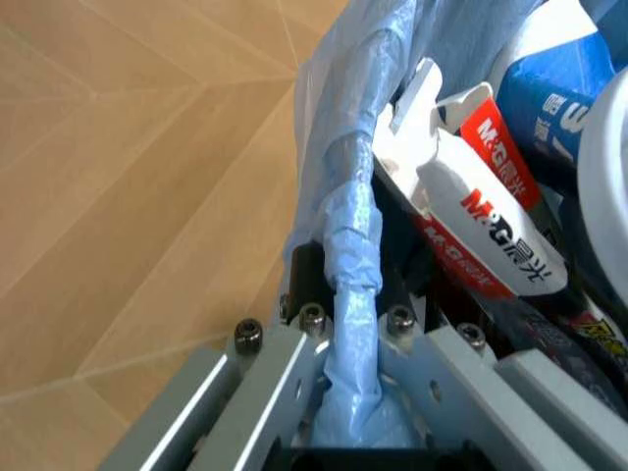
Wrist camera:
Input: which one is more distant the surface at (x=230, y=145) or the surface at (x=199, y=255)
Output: The surface at (x=230, y=145)
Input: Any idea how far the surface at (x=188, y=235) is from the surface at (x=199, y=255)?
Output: 1.3 in
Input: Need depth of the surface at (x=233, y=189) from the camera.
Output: 22.1 in
